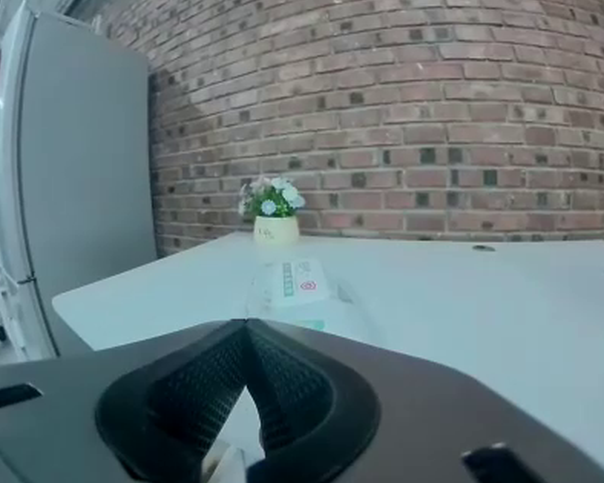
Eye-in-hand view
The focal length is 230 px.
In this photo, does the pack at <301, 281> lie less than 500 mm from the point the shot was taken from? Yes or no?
Yes.
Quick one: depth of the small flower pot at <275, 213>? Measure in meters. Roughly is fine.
0.57 m.
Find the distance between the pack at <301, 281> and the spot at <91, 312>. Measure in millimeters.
301 mm.
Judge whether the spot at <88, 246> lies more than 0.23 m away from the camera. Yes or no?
Yes.
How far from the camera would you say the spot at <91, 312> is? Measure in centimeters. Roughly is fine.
25 cm.
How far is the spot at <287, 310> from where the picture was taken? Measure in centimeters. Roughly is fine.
22 cm.
